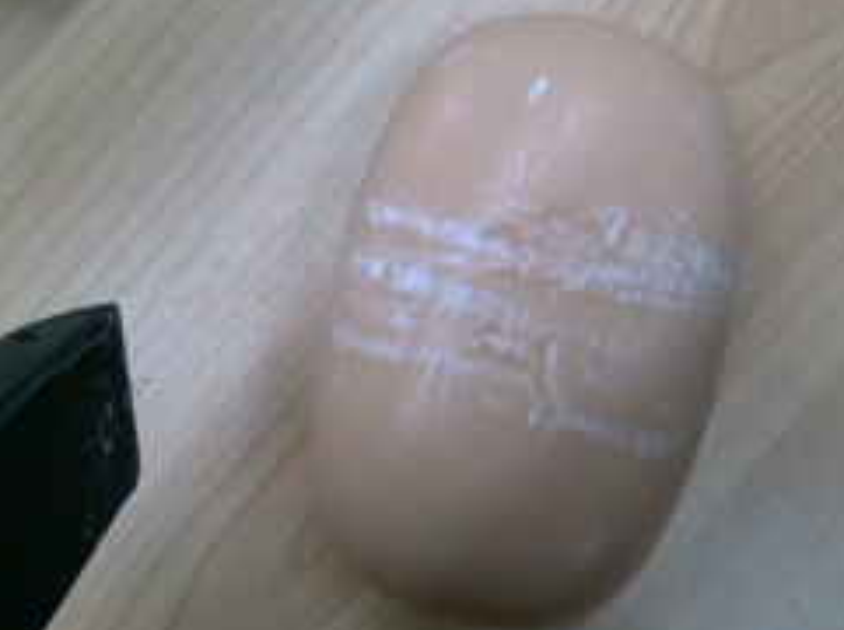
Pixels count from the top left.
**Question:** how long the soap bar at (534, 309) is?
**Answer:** Looks like 0.09 meters.

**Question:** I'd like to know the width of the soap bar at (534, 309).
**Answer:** I'd put it at 0.06 meters.

